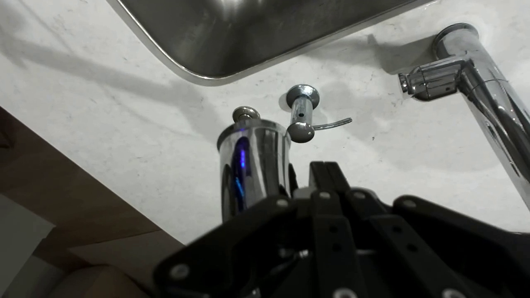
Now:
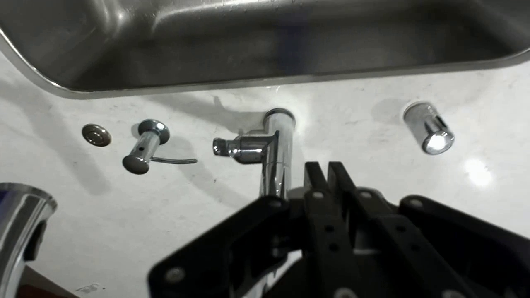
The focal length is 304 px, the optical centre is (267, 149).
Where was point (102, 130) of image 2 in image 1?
[251, 111]
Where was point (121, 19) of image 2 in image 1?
[236, 1]
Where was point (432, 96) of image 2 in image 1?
out of view
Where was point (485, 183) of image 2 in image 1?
out of view
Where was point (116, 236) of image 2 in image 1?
hidden
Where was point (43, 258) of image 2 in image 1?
hidden
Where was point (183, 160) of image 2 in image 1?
[336, 123]
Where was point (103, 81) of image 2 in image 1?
[244, 59]
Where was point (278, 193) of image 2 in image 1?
[514, 115]
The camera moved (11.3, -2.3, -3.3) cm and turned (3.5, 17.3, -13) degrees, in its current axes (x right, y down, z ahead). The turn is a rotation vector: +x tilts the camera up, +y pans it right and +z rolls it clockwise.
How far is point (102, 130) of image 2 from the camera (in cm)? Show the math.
Same point in image 1: (251, 111)
Lens distortion: small
Corrected for the turn = (251, 111) rotated by (-3.5, -17.3, 13) degrees = (163, 114)
Disparity in x = 163 - 102 = 61 px
Pixels from centre = 163 - 267 = -104 px
Depth = (focal length * move right - pixels from centre * move ahead) / disparity = (304 * 11.3 - (-104) * (-3.3)) / 61 = (3435.2 - 343.2) / 61 = 3092 / 61 = 50.7 cm
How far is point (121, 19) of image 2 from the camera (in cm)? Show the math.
Same point in image 1: (236, 1)
Lens distortion: small
Corrected for the turn = (236, 1) rotated by (-3.5, -17.3, 13) degrees = (175, 1)
Disparity in x = 175 - 121 = 54 px
Pixels from centre = 175 - 267 = -92 px
Depth = (focal length * move right - pixels from centre * move ahead) / disparity = (304 * 11.3 - (-92) * (-3.3)) / 54 = (3435.2 - 303.6) / 54 = 3131.6 / 54 = 58.0 cm
